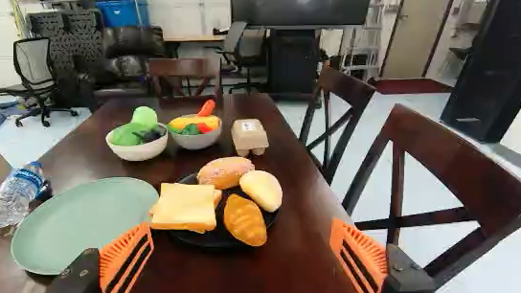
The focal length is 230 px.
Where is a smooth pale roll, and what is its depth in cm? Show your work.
Pixel: (258, 183)
Edge pixels: (247, 173), (281, 204)
Span in the image = sqrt((281 - 247)^2 + (204 - 173)^2) = 46 px
Real span ≈ 10.0 cm
Depth = focal length * real span / span in the image = 230 * 10.0 / 46 = 50.0 cm
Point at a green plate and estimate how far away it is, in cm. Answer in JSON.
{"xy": [83, 218], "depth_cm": 45.5}
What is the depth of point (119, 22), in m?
2.794
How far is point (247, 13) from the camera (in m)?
2.650
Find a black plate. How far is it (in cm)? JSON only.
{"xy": [219, 237], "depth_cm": 41.4}
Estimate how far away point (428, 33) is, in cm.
408.4
